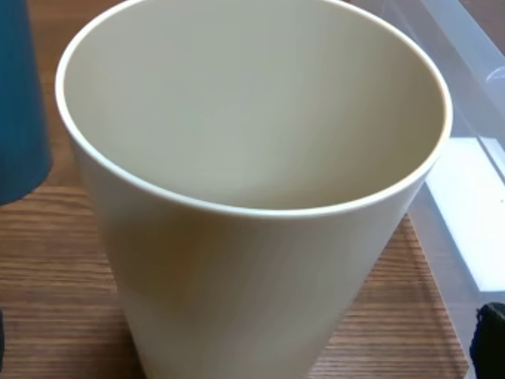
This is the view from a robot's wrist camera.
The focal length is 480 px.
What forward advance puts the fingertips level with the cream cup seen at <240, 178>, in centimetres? 8.9
